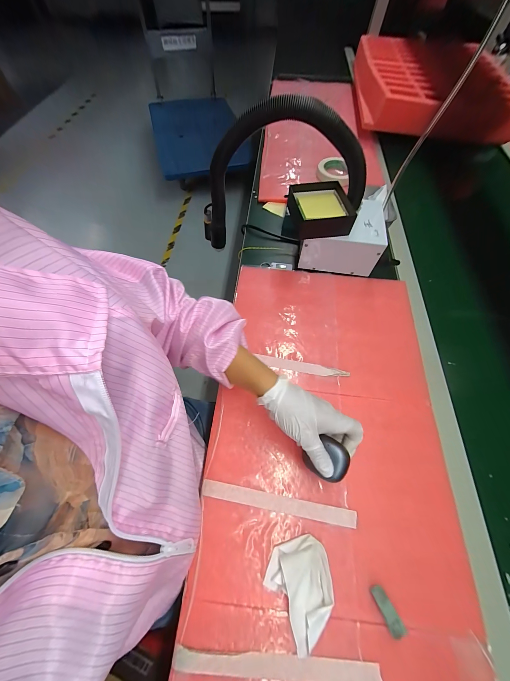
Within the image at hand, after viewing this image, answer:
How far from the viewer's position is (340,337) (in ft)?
1.496

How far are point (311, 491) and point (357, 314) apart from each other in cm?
32.4

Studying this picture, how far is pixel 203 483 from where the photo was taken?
336 millimetres

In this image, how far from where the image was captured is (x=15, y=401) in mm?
136

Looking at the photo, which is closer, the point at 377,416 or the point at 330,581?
the point at 330,581

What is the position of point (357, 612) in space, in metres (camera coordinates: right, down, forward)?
(0.119, 0.317, 0.279)

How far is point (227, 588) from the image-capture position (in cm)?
28.1

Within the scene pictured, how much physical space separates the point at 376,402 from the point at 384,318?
0.171 m

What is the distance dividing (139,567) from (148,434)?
0.324ft

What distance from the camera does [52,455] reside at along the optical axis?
166 millimetres

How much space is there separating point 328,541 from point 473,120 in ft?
3.821

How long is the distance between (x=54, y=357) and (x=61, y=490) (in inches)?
4.05

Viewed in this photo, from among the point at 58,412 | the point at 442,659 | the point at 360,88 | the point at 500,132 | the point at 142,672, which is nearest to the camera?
the point at 58,412

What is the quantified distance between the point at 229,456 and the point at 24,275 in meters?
0.315

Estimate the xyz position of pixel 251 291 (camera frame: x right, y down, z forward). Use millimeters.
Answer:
(-8, -100, 505)

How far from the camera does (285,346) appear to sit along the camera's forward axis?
1.448ft

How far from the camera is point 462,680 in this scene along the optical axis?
25.4 centimetres

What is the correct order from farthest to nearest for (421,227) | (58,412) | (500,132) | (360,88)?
(421,227) → (360,88) → (500,132) → (58,412)

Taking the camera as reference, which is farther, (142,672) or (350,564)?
(142,672)

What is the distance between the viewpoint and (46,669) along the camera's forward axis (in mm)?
148

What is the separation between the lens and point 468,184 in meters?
0.921

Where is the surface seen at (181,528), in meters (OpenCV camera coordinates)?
(-0.068, 0.176, 0.220)

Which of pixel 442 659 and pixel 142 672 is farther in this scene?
pixel 142 672
